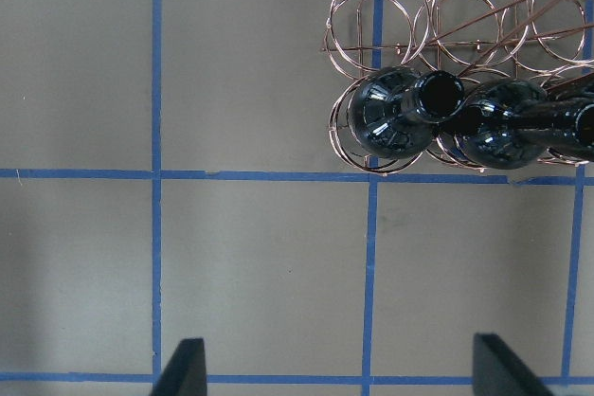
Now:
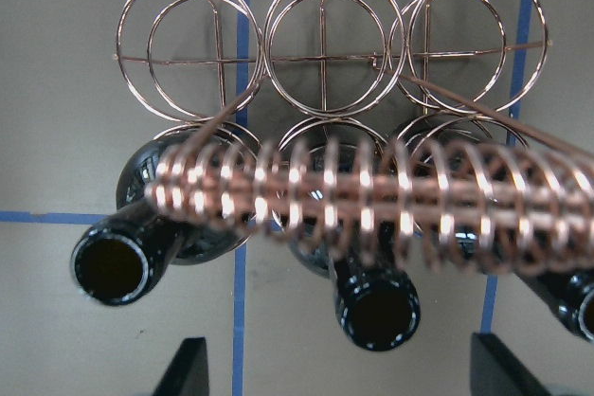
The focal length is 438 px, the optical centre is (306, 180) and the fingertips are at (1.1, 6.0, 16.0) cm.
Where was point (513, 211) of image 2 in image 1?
out of view
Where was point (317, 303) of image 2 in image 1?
[435, 243]
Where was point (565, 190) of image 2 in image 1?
out of view
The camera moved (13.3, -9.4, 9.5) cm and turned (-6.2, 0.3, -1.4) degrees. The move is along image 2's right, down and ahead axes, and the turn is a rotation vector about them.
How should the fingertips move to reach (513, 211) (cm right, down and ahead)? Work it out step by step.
Same point in image 1: out of view, so can't triangulate
Depth by eye ≈ 16.0 cm
Right of the camera = (x − centre x) × depth / focal length = (513 − 306) × 16.0 / 438 = 7.6 cm
Down from the camera = (y − centre y) × depth / focal length = (211 − 180) × 16.0 / 438 = 1.1 cm
From the fingertips = (right, down, depth) − fingertips = (7.6, 1.1, 16.0) − (1.1, 6.0, 16.0) = (6.5, -4.9, 0.0) cm
Between the fingers? no
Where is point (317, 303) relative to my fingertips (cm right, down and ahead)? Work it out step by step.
Same point in image 1: (435, 243)
Lens distortion: small
Corrected for the turn = (435, 243) rotated by (6.2, -0.3, 1.4) degrees = (430, 198)
Disparity in x = 430 − 317 = 113 px
Pixels from centre = 430 − 306 = 124 px
Depth = (focal length × move right − pixels from centre × move ahead) / disparity = (438 × 13.3 − 124 × 9.5) / 113 = (5825.4 − 1178) / 113 = 4647.4 / 113 = 41.1 cm
Right of the camera = (x − centre x) × depth / focal length = (317 − 306) × 41.1 / 438 = 1.0 cm
Down from the camera = (y − centre y) × depth / focal length = (303 − 180) × 41.1 / 438 = 11.5 cm
From the fingertips = (right, down, depth) − fingertips = (1.0, 11.5, 41.1) − (1.1, 6.0, 16.0) = (-0.1, 5.5, 25.1) cm
Between the fingers? no
